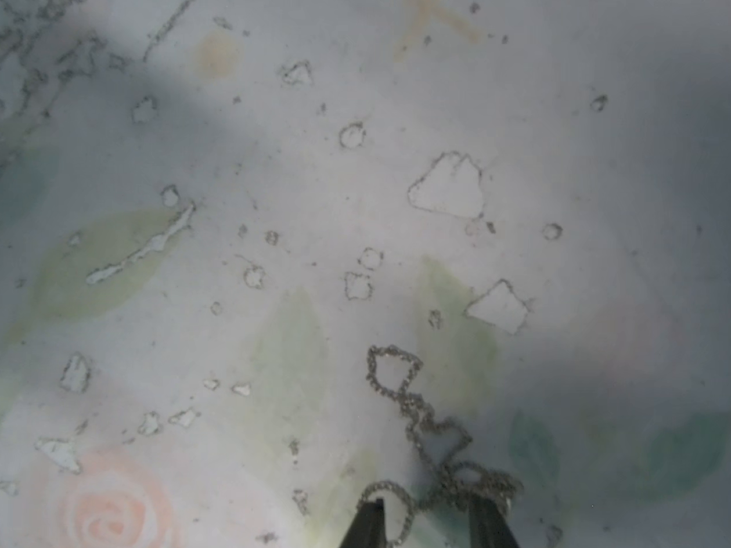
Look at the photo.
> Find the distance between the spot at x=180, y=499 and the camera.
approximately 13 centimeters
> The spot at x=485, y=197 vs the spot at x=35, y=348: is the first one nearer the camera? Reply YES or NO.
YES
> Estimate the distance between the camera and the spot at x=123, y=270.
approximately 13 centimeters
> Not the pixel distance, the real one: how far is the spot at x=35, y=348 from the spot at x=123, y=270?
approximately 4 centimeters
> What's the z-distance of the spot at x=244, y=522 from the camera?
approximately 12 centimeters
